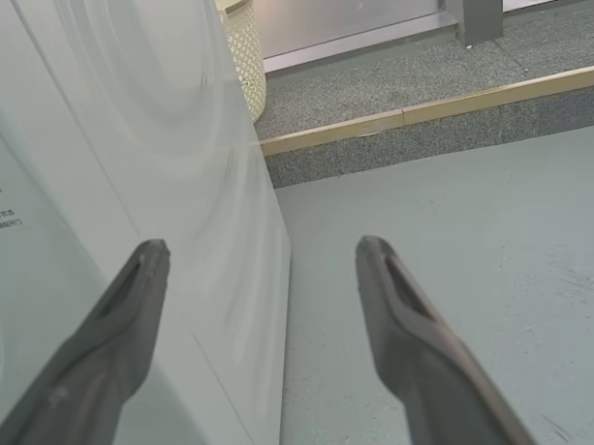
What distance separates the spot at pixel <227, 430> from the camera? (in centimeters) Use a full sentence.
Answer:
The distance between the lens and the spot at pixel <227, 430> is 45cm.
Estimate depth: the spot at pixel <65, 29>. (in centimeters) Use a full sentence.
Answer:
From where the picture was taken, the spot at pixel <65, 29> is about 28cm away.
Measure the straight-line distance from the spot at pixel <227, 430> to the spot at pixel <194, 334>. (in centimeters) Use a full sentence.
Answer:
The spot at pixel <194, 334> lies at a distance from the spot at pixel <227, 430> of about 11cm.
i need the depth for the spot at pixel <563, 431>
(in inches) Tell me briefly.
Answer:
The spot at pixel <563, 431> is at a depth of 22in.
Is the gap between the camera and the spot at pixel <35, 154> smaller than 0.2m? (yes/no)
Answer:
no
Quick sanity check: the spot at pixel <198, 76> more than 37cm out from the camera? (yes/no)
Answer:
yes
